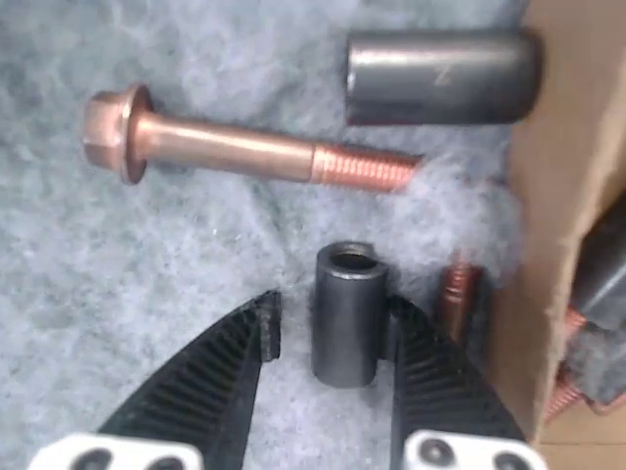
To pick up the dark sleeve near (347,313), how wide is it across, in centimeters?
2.1 cm.

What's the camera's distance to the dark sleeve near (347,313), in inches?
4.3 in.

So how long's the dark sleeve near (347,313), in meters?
0.038 m.

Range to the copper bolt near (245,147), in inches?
3.8 in.

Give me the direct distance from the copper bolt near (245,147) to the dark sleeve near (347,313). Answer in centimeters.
4.6 cm.

